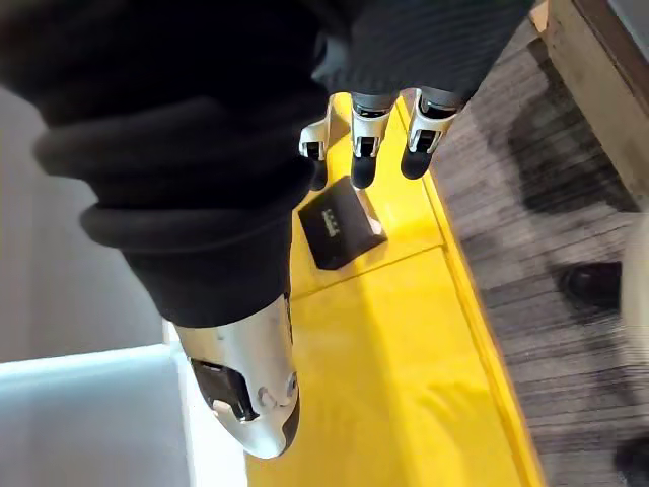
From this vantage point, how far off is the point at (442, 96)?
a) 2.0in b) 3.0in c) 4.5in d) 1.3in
c

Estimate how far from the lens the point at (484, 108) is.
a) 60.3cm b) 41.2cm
a

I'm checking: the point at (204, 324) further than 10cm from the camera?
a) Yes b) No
b

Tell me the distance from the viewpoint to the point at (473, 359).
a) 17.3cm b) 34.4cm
b

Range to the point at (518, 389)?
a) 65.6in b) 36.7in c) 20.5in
c

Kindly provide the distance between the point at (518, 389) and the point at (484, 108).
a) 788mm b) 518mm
b

